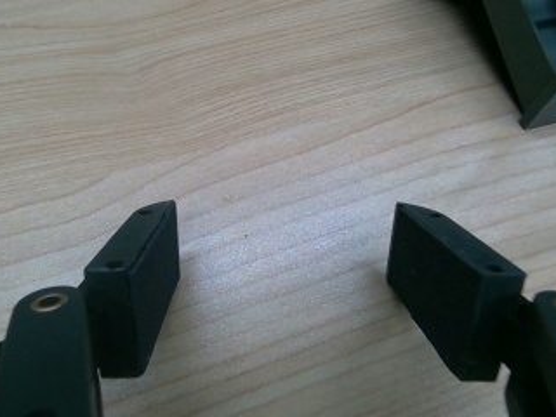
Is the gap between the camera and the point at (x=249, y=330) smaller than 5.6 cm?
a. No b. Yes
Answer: a
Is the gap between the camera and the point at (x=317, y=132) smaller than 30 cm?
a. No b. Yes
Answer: b
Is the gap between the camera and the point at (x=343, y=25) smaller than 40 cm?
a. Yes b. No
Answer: a
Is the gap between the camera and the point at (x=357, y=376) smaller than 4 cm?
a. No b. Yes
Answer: a
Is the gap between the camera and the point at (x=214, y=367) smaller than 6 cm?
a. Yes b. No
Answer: b
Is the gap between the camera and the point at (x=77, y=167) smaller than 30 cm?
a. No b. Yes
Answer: b
